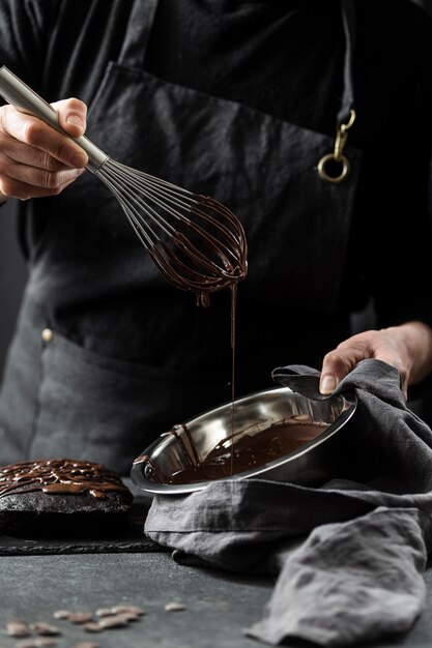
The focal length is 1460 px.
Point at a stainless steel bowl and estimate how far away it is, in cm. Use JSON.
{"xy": [249, 443], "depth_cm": 127.7}
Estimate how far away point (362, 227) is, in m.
1.564
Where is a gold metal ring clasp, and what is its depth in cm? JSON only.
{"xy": [337, 158], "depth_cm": 149.7}
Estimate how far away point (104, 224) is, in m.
1.486
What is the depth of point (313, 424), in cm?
126.9
